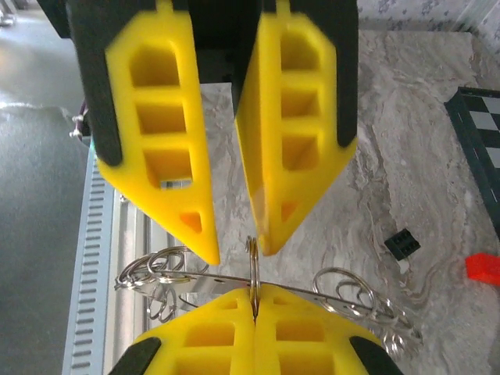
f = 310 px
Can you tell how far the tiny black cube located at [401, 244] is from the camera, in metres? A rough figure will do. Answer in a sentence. Looking through the camera, the tiny black cube located at [401, 244] is about 0.41 m away.
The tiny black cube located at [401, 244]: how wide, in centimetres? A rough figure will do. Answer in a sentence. For the tiny black cube located at [401, 244], the width is 4 cm.
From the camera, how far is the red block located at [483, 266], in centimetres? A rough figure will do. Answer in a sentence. Along the camera's viewing axis, the red block located at [483, 266] is 40 cm out.
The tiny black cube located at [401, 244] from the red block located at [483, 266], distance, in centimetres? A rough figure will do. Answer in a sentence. Measured in 3D, the distance from the tiny black cube located at [401, 244] to the red block located at [483, 266] is 11 cm.
